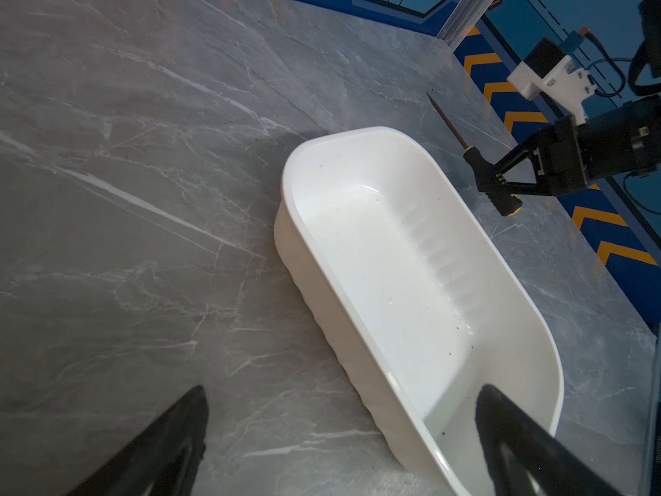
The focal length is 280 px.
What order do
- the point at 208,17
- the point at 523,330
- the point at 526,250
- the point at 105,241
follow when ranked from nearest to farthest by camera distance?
the point at 105,241 < the point at 523,330 < the point at 208,17 < the point at 526,250

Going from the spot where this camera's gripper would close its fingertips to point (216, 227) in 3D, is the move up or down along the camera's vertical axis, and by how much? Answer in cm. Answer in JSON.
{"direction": "up", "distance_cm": 6.4}

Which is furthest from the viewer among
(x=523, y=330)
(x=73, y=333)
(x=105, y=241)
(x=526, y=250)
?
(x=526, y=250)

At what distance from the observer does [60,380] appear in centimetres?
14.6

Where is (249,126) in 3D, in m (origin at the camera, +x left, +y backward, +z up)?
(0.075, -0.265, 0.107)

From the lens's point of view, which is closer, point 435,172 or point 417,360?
point 417,360

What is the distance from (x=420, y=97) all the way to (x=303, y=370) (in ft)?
1.420

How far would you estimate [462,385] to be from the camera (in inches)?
9.41

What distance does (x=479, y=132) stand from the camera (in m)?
0.490

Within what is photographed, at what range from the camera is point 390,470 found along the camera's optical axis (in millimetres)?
189

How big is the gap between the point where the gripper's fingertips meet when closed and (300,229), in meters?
0.095

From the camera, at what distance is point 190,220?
8.09 inches

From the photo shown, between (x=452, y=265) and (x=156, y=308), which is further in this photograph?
(x=452, y=265)

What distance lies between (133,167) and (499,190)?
0.360 metres

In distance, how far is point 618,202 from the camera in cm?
49.4

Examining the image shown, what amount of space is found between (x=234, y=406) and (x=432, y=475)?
0.387 feet

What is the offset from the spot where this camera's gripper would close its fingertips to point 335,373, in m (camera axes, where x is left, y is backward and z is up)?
(0.001, -0.107, -0.035)

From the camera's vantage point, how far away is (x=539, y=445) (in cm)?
6.6

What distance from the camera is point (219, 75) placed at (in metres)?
0.276

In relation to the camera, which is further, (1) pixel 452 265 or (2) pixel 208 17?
(2) pixel 208 17

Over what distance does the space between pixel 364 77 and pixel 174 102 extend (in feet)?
0.848

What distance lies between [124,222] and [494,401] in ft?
0.717

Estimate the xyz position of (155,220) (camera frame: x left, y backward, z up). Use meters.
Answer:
(0.117, -0.195, 0.017)

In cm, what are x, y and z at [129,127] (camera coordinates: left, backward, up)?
(14.8, -21.5, 8.4)

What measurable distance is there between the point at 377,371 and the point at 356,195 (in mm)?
173

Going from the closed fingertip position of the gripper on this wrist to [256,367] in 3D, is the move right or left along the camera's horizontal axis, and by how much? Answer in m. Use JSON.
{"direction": "left", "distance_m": 0.052}

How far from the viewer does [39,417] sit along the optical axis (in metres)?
0.138
